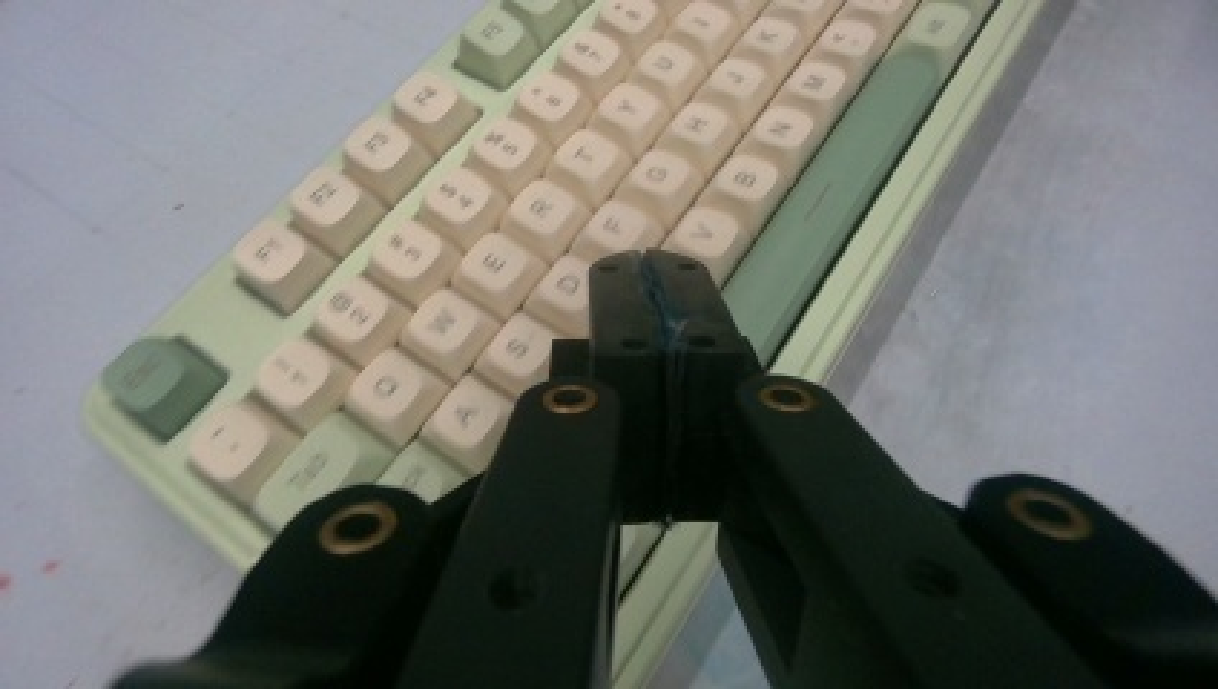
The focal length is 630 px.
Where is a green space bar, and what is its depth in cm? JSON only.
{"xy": [785, 265], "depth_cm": 14.3}
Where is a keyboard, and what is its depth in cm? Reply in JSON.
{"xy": [733, 133], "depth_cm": 16.3}
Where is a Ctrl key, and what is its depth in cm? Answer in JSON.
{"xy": [162, 380], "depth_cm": 13.6}
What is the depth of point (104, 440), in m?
0.141
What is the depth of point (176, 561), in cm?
15.6
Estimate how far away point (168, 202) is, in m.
0.212
